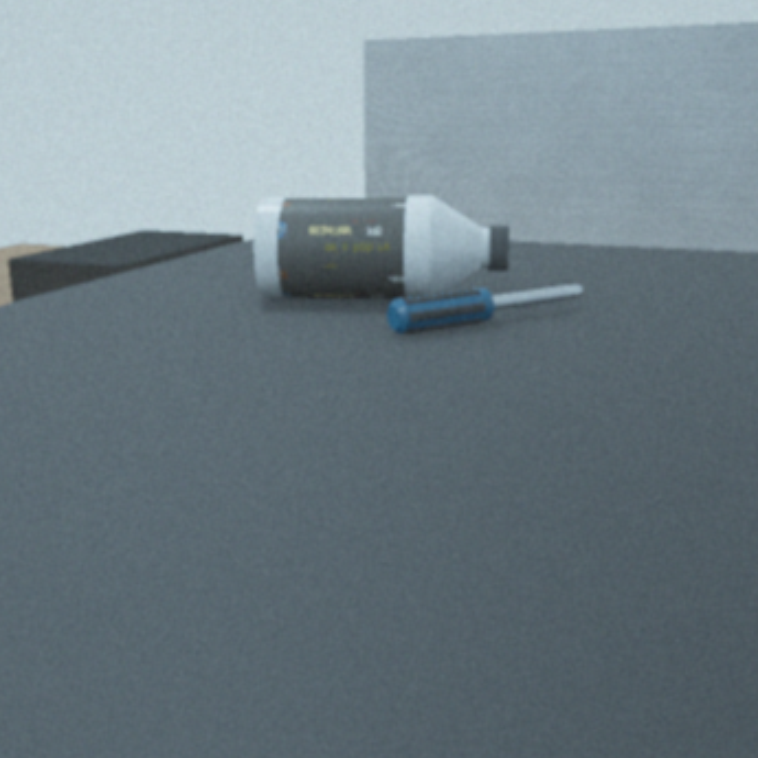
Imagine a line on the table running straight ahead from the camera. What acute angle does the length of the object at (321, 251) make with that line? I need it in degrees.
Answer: 85
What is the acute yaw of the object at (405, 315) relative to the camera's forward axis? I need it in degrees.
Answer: 58
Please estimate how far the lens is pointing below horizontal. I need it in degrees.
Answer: 15
